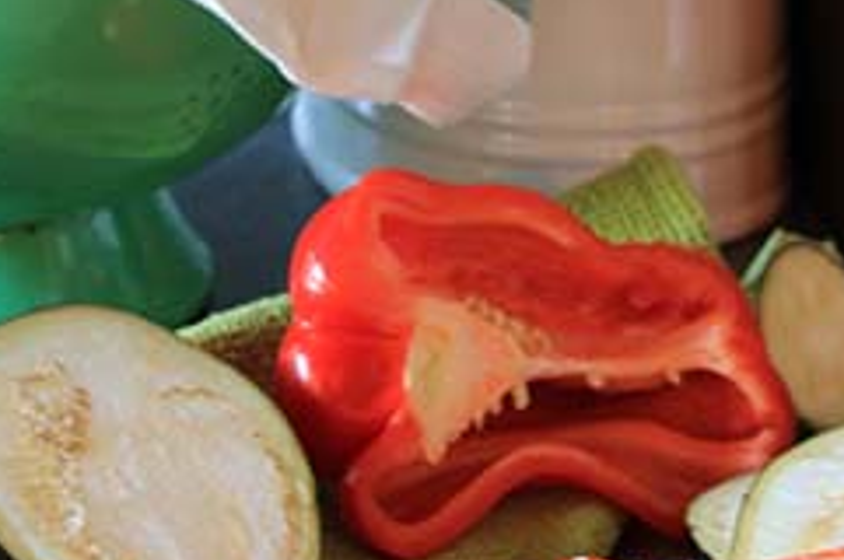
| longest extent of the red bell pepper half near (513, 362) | 11.6cm |
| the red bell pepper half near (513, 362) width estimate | 7.8cm |
